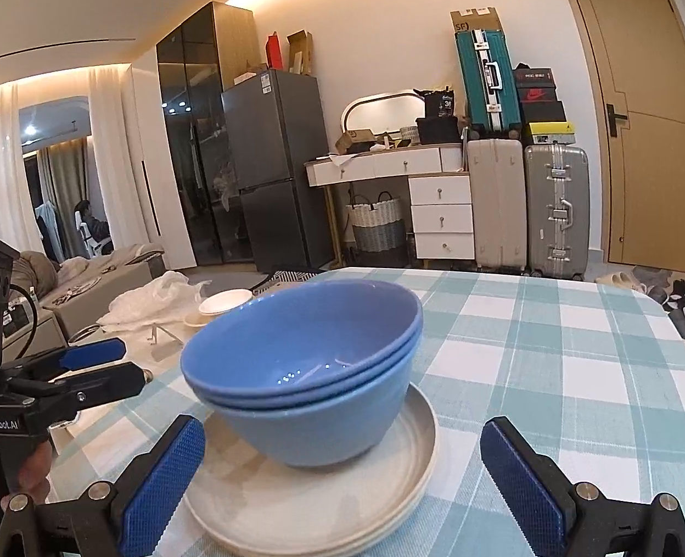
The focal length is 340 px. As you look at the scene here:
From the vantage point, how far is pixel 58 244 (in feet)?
12.60

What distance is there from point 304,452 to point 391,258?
7.080 ft

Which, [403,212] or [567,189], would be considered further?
[403,212]

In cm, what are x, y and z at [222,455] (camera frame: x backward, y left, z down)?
(-26.5, 11.3, 16.0)

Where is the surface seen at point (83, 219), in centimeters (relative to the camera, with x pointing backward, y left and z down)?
(-364.1, 358.0, -97.3)

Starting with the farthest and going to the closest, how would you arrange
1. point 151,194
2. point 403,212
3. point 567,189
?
point 151,194 > point 403,212 > point 567,189

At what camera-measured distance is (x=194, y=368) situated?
215mm

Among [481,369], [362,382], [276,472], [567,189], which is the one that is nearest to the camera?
[362,382]

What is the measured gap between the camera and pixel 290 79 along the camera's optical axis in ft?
7.36

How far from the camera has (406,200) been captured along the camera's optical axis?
7.685 feet

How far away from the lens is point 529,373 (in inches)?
13.28

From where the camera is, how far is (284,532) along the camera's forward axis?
19.0 cm

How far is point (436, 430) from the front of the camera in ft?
0.73

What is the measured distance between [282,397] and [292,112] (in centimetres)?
252.8

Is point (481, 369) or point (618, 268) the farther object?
point (618, 268)

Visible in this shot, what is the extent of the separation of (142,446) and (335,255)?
2408 millimetres

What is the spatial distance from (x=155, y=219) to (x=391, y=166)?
9.190 feet

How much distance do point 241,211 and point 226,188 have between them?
0.28 meters

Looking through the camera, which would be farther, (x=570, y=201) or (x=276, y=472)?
(x=570, y=201)

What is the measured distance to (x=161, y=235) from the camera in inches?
135.82

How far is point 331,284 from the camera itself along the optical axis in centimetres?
32.5

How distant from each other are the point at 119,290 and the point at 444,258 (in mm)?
1850

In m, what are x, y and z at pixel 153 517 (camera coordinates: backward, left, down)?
(-0.060, 0.050, 0.059)
